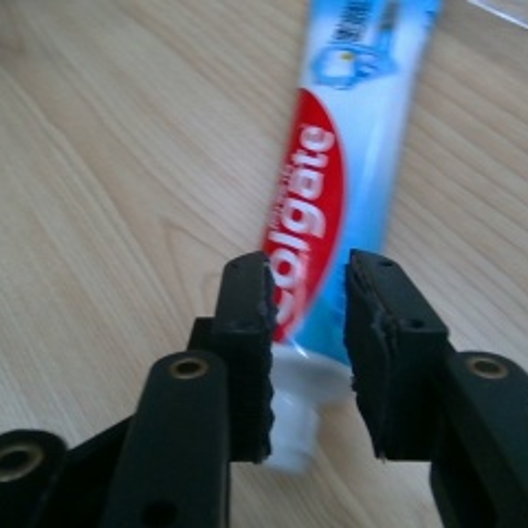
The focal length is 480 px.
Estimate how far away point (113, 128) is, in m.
0.21
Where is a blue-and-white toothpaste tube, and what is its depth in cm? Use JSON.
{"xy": [366, 36], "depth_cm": 18.7}
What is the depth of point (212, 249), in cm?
18.0
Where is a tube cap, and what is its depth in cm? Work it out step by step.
Location: (295, 412)
Edge pixels: (290, 472), (296, 395)
Size in pixels = √((296 − 290)² + (472 − 395)²) = 77 px
Real size ≈ 1.9 cm
Depth = focal length × real size ÷ size in pixels = 480 × 1.9 ÷ 77 = 11.8 cm
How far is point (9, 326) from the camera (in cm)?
17.6
